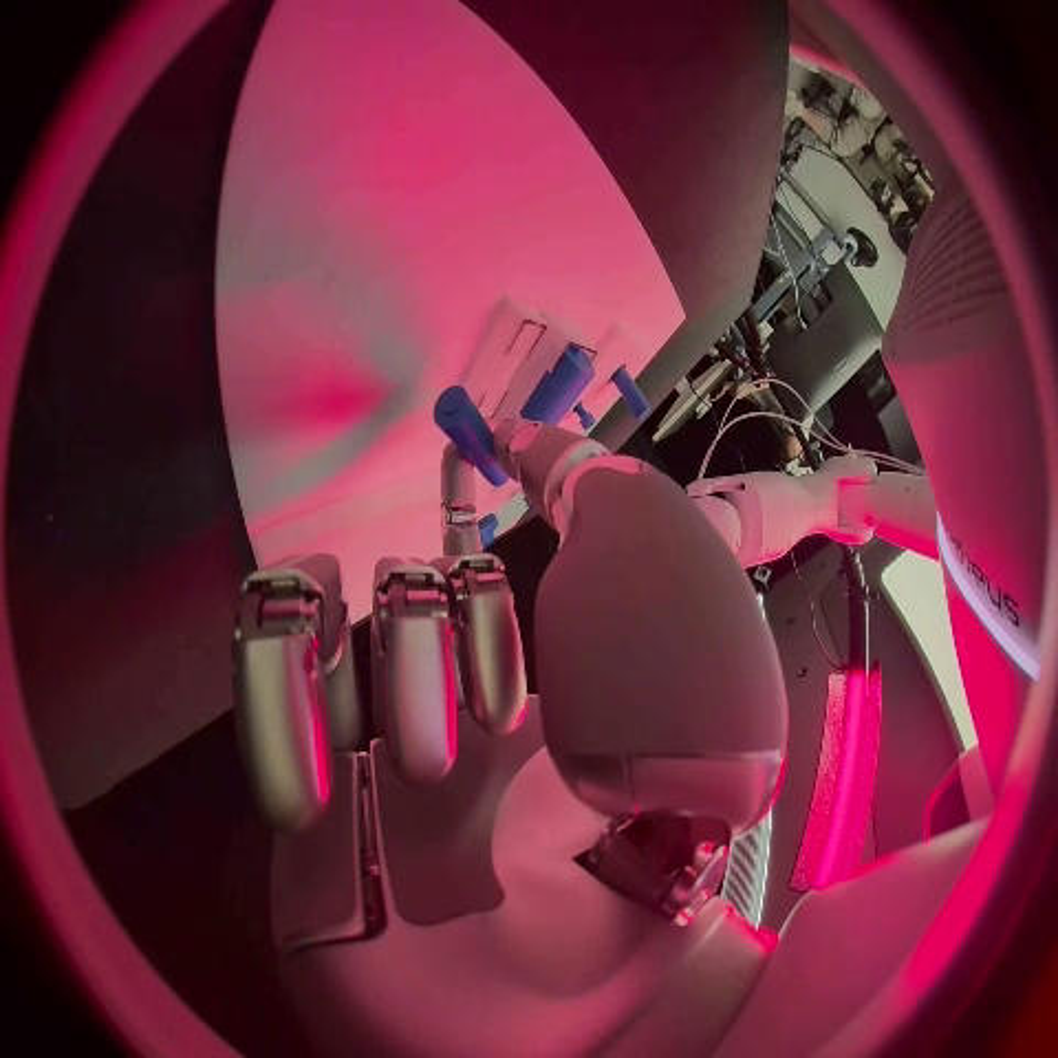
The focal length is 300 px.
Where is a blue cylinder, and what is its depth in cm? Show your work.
Pixel: (571, 373)
Edges: (545, 377), (577, 402)
Span in the image = sqrt((577 - 545)**2 + (402 - 377)**2) = 41 px
True span ~ 2.2 cm
Distance from the camera = focal length * true span / span in the image = 300 * 2.2 / 41 = 16.1 cm
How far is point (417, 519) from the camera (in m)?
0.235
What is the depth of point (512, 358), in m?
0.137
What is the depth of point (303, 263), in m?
0.056
